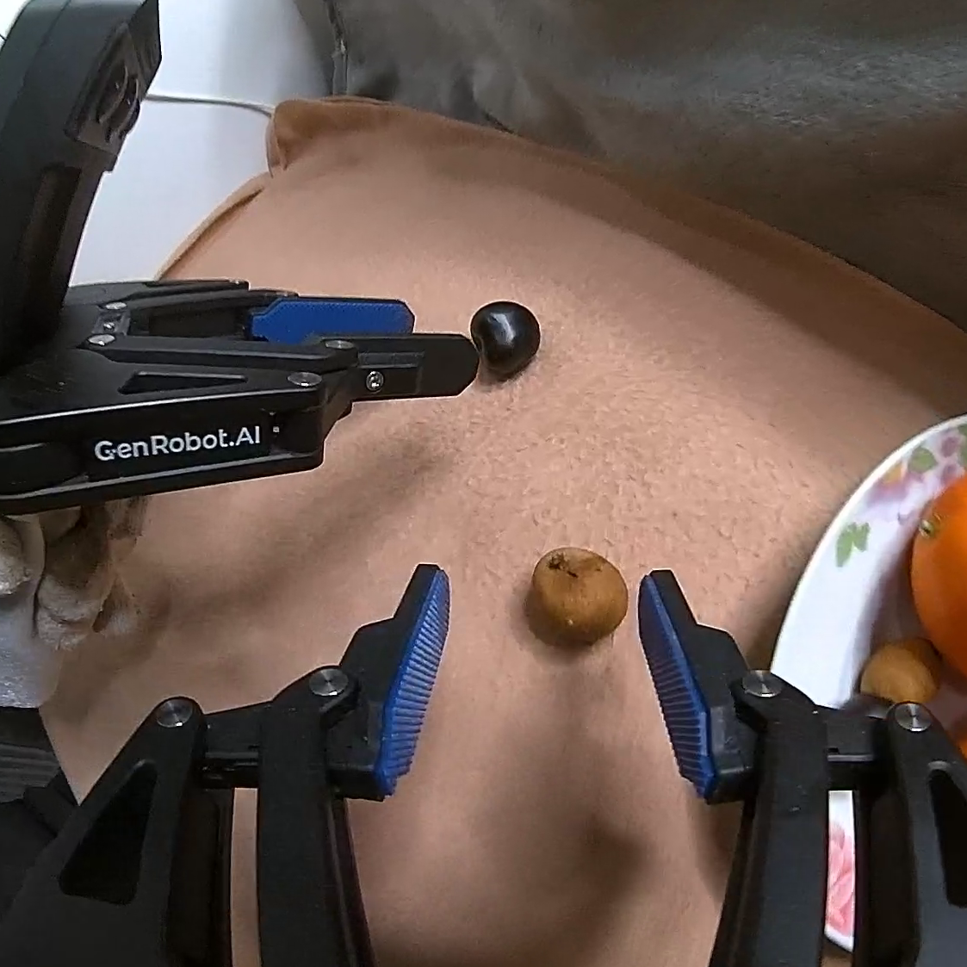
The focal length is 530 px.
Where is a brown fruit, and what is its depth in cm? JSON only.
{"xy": [579, 597], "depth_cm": 14.5}
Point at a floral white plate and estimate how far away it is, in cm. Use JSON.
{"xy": [852, 601], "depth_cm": 12.8}
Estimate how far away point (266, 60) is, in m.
0.259
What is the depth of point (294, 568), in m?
0.194
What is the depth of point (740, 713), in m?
0.073
